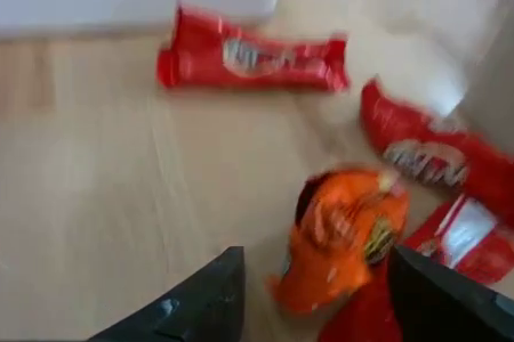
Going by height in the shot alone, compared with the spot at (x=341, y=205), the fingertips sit lower.
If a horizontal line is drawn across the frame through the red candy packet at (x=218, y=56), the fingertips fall below it.
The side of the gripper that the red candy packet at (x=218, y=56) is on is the left.
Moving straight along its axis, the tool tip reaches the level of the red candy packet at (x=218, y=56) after 7.9 centimeters.
